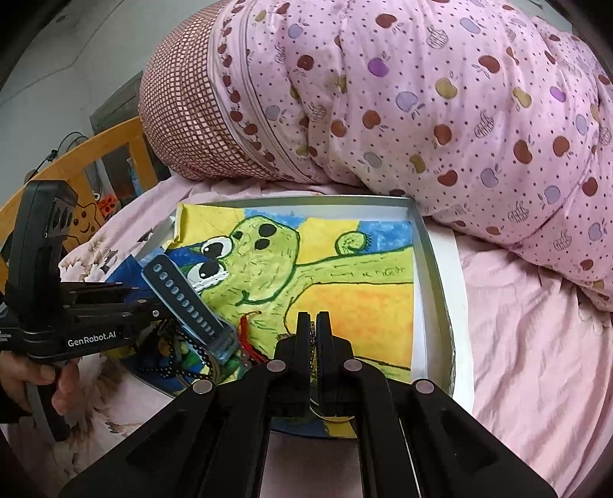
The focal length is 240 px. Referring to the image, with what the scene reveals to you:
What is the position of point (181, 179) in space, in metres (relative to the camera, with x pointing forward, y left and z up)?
(0.485, 0.306, 0.189)

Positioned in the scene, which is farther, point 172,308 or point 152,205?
point 152,205

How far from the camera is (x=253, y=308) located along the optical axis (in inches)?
8.55

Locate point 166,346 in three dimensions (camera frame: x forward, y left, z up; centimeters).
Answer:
(17.3, 12.7, -7.9)

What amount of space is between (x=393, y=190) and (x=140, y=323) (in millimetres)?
282

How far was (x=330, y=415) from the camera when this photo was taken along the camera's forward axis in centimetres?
6.8

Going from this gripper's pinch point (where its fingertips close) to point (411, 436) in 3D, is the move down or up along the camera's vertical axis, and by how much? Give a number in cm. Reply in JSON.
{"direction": "down", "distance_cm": 2.1}

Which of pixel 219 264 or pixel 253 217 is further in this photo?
pixel 253 217

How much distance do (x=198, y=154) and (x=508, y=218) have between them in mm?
431

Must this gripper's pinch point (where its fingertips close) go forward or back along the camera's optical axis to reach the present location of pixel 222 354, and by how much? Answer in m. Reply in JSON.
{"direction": "forward", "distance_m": 0.035}

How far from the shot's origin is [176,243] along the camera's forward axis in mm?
309

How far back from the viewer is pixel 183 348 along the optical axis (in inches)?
7.14

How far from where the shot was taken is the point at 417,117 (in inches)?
6.43

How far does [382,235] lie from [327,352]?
0.200 meters

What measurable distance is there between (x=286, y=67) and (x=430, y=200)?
0.214 metres

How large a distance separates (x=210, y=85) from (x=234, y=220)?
0.640 feet

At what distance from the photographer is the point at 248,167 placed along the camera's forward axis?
33.4 cm

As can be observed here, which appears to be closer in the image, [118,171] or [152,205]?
[152,205]

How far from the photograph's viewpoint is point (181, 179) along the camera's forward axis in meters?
0.486

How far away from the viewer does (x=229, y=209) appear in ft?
1.032

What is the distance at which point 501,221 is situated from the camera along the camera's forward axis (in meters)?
0.176

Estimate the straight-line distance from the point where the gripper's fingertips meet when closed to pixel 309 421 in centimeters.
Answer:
7.3

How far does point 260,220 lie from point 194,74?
0.239 meters

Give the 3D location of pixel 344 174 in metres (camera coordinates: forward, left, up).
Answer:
(0.283, -0.045, 0.105)

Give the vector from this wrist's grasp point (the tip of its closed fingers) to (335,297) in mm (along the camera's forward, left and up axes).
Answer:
(85, -24, 0)

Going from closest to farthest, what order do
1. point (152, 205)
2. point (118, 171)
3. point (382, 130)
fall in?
point (382, 130), point (152, 205), point (118, 171)

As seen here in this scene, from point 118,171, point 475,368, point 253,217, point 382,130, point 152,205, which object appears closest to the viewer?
point 475,368
